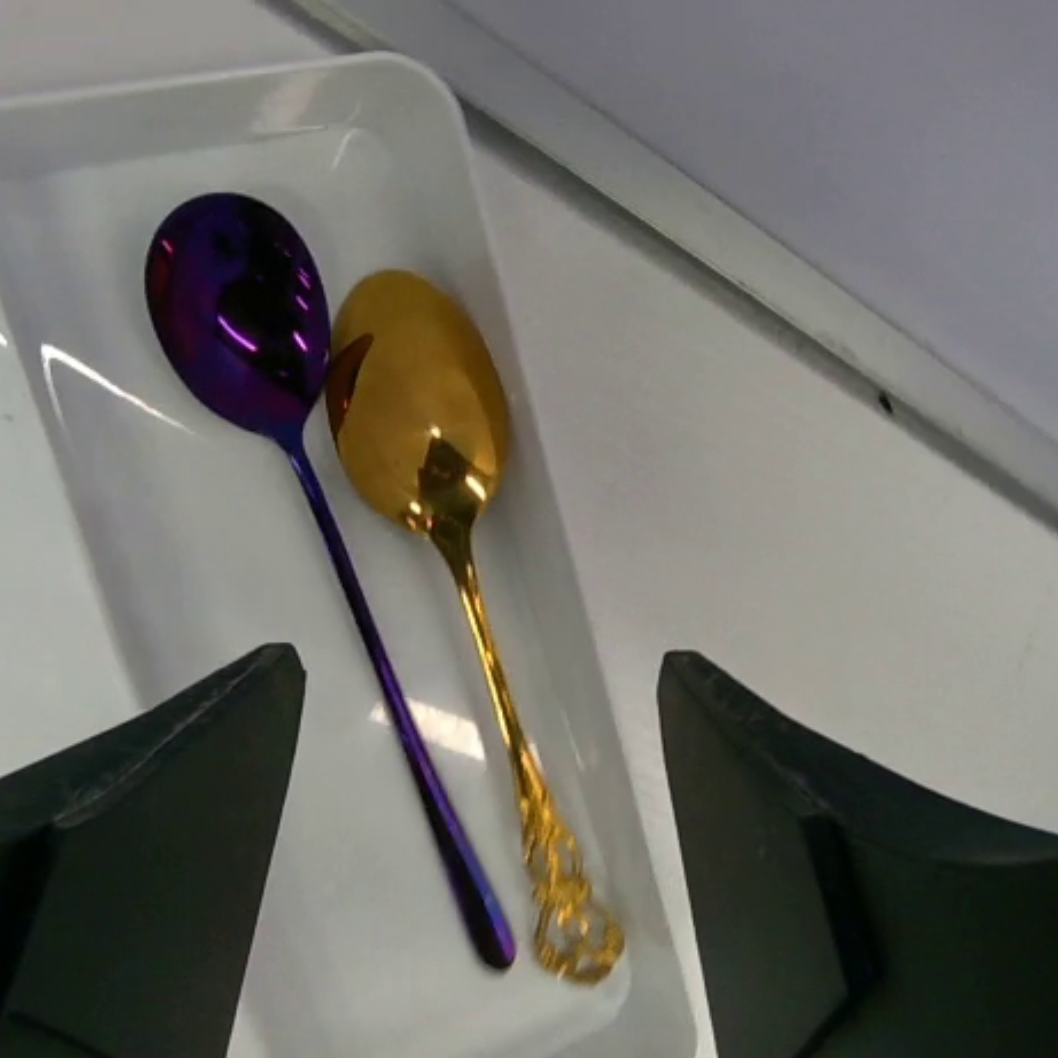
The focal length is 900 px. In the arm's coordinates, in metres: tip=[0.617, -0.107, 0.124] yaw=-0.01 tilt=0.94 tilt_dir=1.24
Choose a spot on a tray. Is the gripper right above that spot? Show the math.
Tray: pixel (157, 95)
Where the gripper would land: (362, 629)
Error right in the picture ≈ -0.048 m
Error up in the picture ≈ 0.119 m
Picture right, in the arm's axes = (cos(yaw), sin(yaw)) = (cos(-0.01), sin(-0.01)) = (1.000, -0.010)
Picture up, in the arm's axes = (-sin(yaw), cos(yaw)) = (0.010, 1.000)
Move = error right · picture right + error up · picture up = -0.048 · (1.000, -0.010) + 0.119 · (0.010, 1.000) = (-0.047, 0.119) m
New position = tip + move = (0.617, -0.107) + (-0.047, 0.119) = (0.570, 0.012) m
Length of the move = √((-0.047)² + 0.119²) = 0.128 m
Lined up (within 0.02 m)? 0.128 ≥ 0.02, so no
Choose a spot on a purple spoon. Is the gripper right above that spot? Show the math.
Purple spoon: pixel (249, 301)
Where the gripper would land: (362, 629)
Error right in the picture ≈ -0.030 m
Error up in the picture ≈ 0.074 m
Picture right, in the arm's axes = (cos(yaw), sin(yaw)) = (cos(-0.01), sin(-0.01)) = (1.000, -0.010)
Picture up, in the arm's axes = (-sin(yaw), cos(yaw)) = (0.010, 1.000)
Move = error right · picture right + error up · picture up = -0.030 · (1.000, -0.010) + 0.074 · (0.010, 1.000) = (-0.029, 0.074) m
New position = tip + move = (0.617, -0.107) + (-0.029, 0.074) = (0.588, -0.033) m
Length of the move = √((-0.029)² + 0.074²) = 0.079 m
Lined up (within 0.02 m)? 0.079 ≥ 0.02, so no
